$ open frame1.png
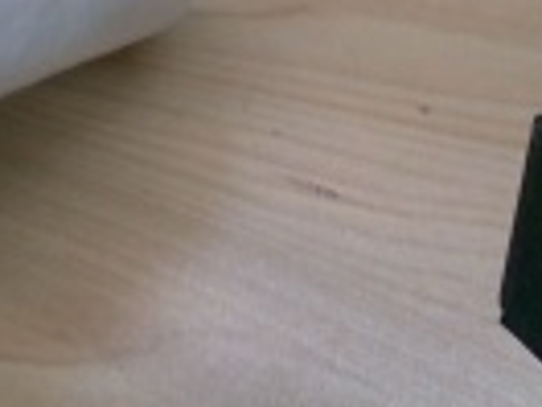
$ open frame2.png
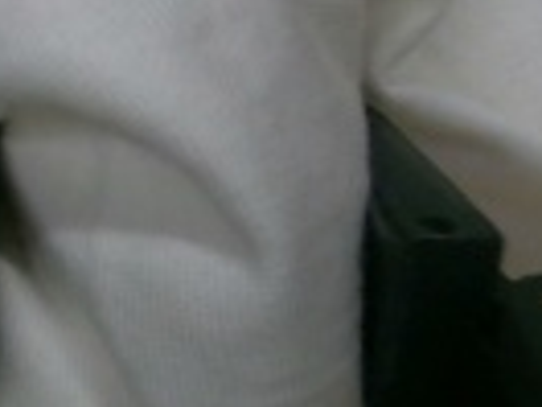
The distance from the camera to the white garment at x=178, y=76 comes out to 7.8 cm.
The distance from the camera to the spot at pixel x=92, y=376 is 8.2 cm.
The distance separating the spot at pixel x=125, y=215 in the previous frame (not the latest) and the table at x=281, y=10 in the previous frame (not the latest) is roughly 7.5 cm.
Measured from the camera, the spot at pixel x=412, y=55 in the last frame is 10.5 cm away.
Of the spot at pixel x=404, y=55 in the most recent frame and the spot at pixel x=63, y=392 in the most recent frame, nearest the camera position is the spot at pixel x=63, y=392 in the most recent frame.
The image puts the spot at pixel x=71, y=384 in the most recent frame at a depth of 8.1 cm.
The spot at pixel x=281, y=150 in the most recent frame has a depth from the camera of 8.0 cm.
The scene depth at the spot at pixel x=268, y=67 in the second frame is 8.1 cm.
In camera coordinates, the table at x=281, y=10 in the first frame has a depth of 24.5 cm.
